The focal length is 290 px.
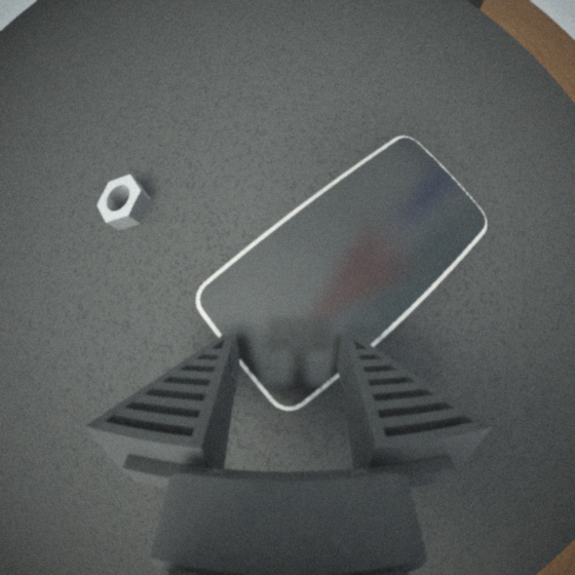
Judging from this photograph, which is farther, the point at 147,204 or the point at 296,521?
the point at 147,204

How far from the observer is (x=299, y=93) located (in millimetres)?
154

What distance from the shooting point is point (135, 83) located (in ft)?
0.542

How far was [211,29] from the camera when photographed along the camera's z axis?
0.173 metres

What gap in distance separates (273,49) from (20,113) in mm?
285

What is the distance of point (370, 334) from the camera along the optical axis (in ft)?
0.402

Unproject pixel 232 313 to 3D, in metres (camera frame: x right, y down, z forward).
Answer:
(-0.024, 0.012, 0.126)

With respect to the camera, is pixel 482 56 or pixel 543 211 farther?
pixel 482 56

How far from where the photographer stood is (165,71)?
165 millimetres

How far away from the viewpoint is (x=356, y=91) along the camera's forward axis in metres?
0.154

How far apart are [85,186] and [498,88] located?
1.070 feet

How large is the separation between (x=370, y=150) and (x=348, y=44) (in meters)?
0.110

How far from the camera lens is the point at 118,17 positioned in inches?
7.64

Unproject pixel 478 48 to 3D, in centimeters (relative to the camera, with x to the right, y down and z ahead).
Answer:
(18.3, -22.8, 16.4)

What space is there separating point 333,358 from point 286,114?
0.139 metres

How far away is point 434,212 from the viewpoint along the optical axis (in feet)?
0.428
